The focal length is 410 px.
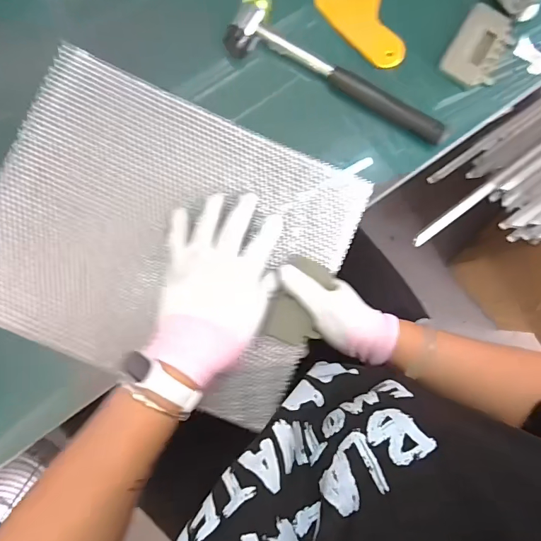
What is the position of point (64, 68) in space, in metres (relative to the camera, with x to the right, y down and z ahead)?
(-0.198, -0.195, 0.414)

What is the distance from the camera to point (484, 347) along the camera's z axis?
0.372 metres

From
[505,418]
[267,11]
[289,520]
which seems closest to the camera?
[289,520]

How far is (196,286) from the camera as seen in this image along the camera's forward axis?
38.0 centimetres

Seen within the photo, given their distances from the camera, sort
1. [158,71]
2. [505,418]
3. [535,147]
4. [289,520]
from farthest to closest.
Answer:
[158,71]
[535,147]
[505,418]
[289,520]

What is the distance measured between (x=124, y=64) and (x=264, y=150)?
1.013 meters

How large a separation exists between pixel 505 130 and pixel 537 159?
0.065 meters

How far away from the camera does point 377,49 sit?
17.01 inches

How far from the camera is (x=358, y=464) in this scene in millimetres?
253

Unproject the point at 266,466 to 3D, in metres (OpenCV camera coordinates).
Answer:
(-0.003, 0.132, 0.270)

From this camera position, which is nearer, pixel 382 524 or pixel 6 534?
pixel 382 524

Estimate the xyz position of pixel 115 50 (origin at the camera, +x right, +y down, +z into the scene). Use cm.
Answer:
(-43.1, -61.5, 119.5)

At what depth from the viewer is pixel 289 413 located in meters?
0.306

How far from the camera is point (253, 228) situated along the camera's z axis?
0.412 meters

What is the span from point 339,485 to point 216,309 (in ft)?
0.601

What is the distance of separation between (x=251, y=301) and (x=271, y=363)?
7.5cm

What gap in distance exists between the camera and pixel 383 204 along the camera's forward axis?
1.114m

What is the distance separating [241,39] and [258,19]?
28mm

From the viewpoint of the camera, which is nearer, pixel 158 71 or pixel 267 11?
pixel 267 11

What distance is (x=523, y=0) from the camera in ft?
1.338

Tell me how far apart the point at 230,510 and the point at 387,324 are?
0.740ft

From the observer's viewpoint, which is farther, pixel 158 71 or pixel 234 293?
pixel 158 71

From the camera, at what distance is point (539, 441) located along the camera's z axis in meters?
0.223
